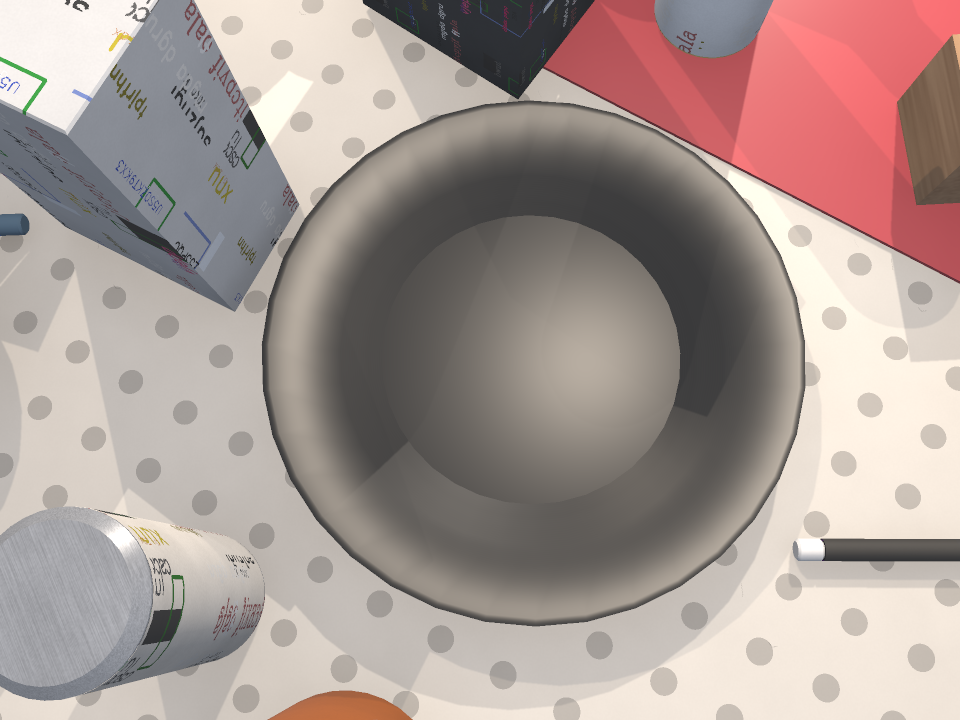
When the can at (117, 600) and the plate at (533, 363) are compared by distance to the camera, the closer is the can.
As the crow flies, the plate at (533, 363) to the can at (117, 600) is 20.5 cm.
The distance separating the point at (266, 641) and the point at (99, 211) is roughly 18.6 cm.
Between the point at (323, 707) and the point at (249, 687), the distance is 6.8 cm.
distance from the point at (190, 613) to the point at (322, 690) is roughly 10.4 cm
